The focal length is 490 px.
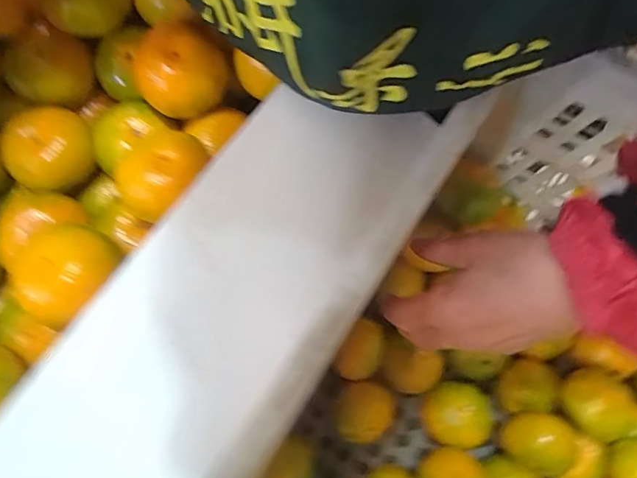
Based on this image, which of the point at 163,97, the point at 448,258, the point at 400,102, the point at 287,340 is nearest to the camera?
the point at 400,102

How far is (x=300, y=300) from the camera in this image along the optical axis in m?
0.275

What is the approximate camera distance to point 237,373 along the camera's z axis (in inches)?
10.69

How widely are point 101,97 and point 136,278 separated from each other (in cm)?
19.5

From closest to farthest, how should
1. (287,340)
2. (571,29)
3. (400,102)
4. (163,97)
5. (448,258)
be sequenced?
(571,29)
(400,102)
(287,340)
(448,258)
(163,97)

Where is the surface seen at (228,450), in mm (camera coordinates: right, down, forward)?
(-47, 109, 256)

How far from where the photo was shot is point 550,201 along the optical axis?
0.457m

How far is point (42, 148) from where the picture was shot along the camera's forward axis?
35.8cm

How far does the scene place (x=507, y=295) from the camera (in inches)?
11.00

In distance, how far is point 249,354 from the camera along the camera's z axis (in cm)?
27.3

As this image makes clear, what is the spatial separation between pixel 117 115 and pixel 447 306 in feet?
0.922

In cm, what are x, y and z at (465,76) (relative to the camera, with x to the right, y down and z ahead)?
(7.3, -8.1, 24.1)

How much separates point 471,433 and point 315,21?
0.437 m

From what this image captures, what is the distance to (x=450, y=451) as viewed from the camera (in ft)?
1.564

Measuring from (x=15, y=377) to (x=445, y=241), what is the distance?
0.950 ft

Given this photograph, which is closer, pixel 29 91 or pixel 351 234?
pixel 351 234

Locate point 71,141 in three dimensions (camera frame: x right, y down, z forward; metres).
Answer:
(-0.187, -0.074, 0.365)

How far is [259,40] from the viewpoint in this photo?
0.248 meters

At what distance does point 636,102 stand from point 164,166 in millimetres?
297

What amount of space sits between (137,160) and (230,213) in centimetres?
8.4

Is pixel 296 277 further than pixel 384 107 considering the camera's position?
Yes

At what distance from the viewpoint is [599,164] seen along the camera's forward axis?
0.374 metres

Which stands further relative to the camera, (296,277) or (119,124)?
(119,124)
